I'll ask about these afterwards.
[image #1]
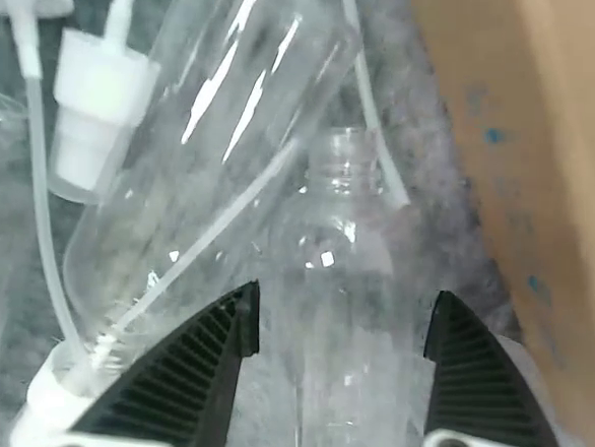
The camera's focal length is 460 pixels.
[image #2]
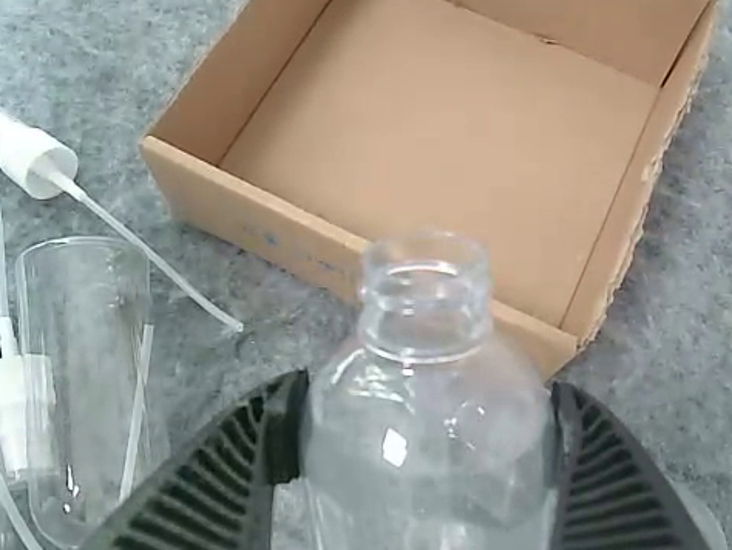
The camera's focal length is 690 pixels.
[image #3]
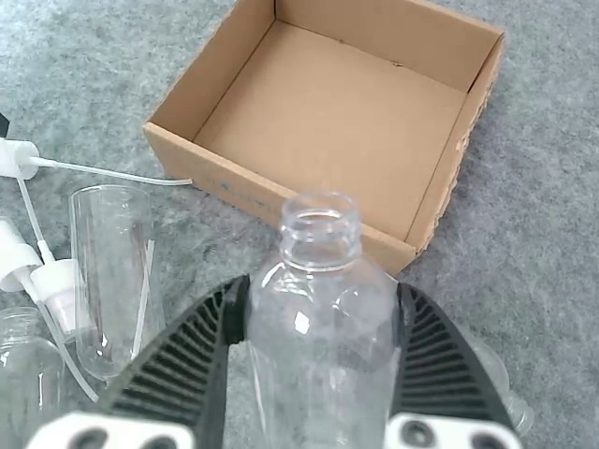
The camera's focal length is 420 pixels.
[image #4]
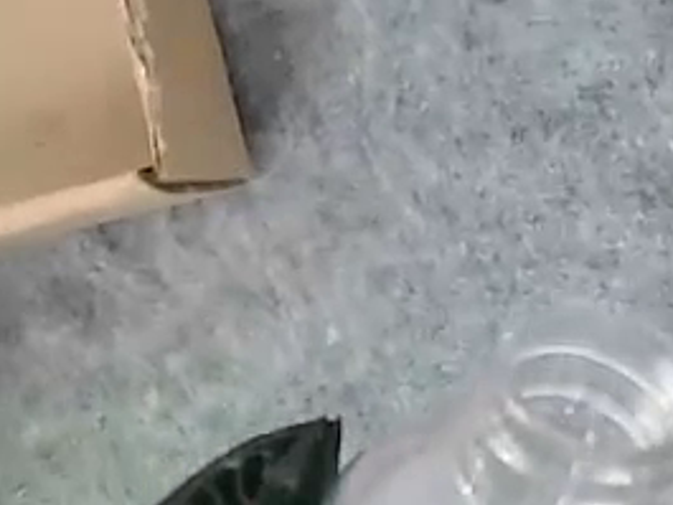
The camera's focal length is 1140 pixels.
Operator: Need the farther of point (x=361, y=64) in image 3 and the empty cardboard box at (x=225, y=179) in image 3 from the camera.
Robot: Point (x=361, y=64) in image 3.
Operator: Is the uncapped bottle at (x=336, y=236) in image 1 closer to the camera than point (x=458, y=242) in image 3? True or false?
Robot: True.
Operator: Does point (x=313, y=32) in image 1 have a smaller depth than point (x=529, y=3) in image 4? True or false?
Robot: True.
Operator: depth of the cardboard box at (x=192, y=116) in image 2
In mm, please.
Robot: Approximately 262 mm.
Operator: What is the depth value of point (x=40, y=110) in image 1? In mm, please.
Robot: Approximately 126 mm.
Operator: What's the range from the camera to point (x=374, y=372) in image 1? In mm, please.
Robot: Approximately 160 mm.
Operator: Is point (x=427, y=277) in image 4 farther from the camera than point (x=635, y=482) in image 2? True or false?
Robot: True.
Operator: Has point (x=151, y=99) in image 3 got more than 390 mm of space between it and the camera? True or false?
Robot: False.
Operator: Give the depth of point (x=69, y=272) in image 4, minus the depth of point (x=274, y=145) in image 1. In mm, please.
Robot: 116 mm.
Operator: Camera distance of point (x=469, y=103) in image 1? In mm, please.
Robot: Approximately 121 mm.
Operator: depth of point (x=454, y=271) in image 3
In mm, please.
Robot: Approximately 254 mm.
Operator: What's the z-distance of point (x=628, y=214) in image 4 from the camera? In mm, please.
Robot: Approximately 225 mm.
